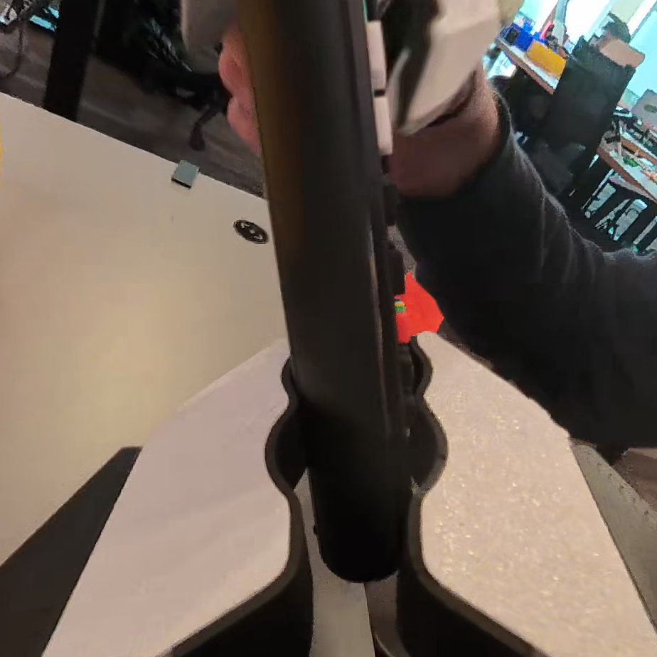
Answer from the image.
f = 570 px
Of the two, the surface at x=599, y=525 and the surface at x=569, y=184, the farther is the surface at x=569, y=184.
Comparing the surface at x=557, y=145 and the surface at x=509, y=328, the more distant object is the surface at x=557, y=145.
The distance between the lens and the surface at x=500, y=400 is 0.100 m.
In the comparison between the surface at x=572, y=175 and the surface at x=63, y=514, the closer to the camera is the surface at x=63, y=514.
